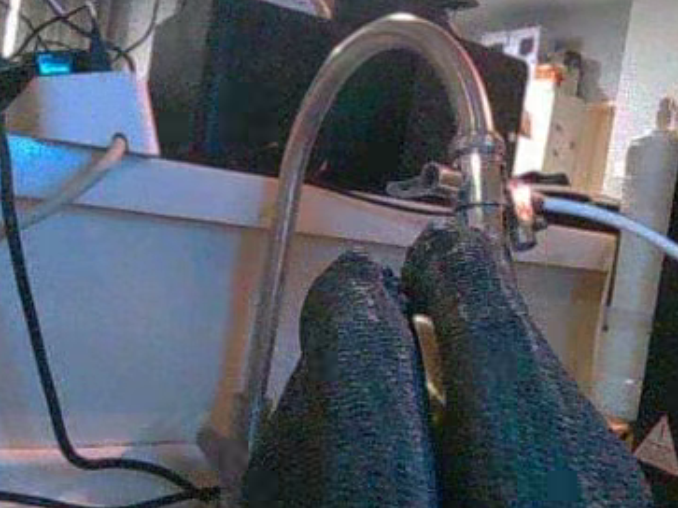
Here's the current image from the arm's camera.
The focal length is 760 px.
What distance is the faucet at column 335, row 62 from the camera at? Estimated at 17 inches.
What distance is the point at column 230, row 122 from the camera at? Estimated at 24 inches.
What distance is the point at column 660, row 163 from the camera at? Estimated at 24 inches.
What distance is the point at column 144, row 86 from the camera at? Estimated at 18 inches.
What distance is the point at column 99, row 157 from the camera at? Estimated at 17 inches.
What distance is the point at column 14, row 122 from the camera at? Estimated at 17 inches.
